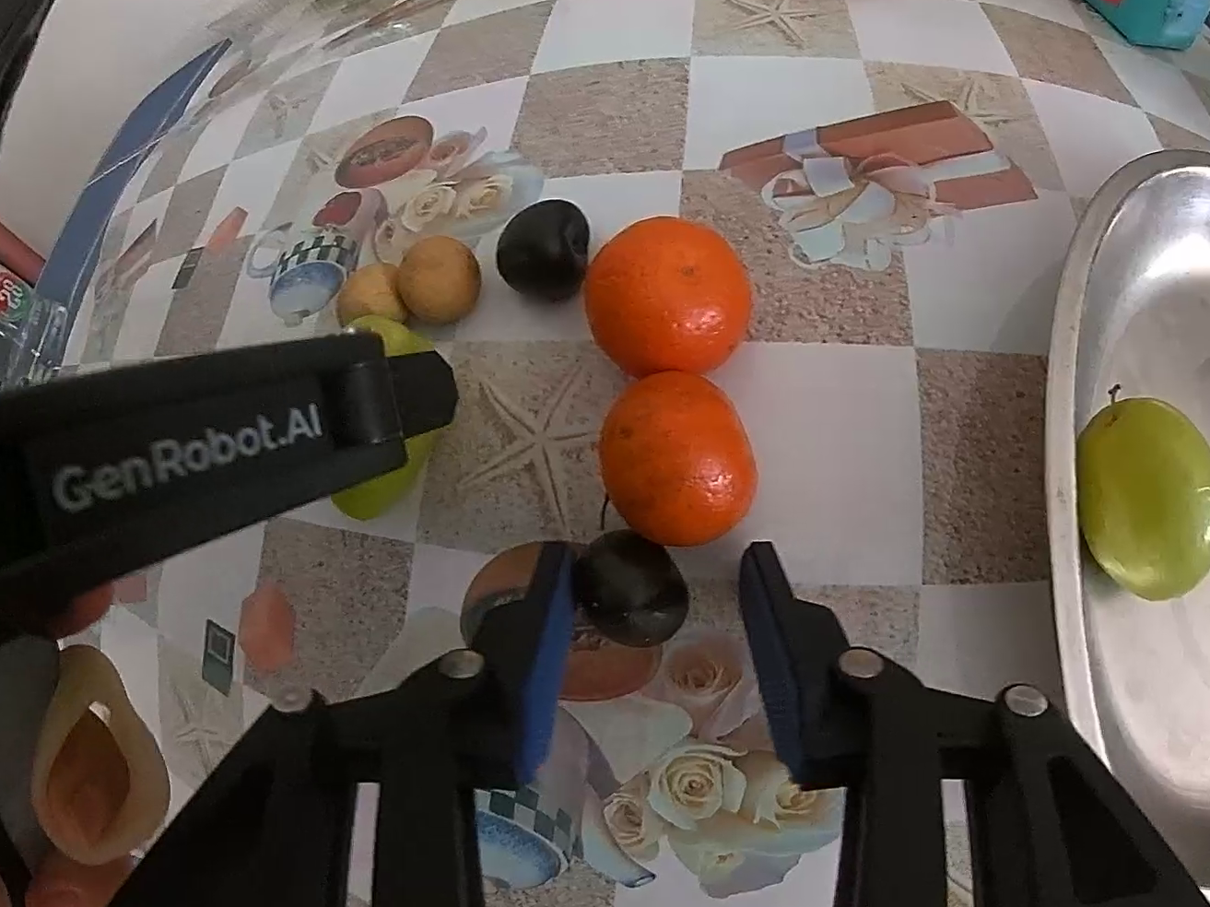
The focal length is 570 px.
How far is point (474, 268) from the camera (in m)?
0.156
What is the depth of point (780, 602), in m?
0.095
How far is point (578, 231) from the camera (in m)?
0.148
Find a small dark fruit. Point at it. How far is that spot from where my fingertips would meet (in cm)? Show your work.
Where the fingertips would meet: pixel (657, 569), depth ≈ 12.9 cm
Small dark fruit: pixel (545, 243), depth ≈ 14.4 cm
Ahead = object depth - fingertip depth = 14.4 - 12.9 = 1.5 cm
Right of the fingertips ≈ -3.0 cm
Down from the fingertips ≈ -8.2 cm
Distance = √(ahead² + right² + down²) = √(1.5² + (-3.0)² + (-8.2)²) = 8.9 cm
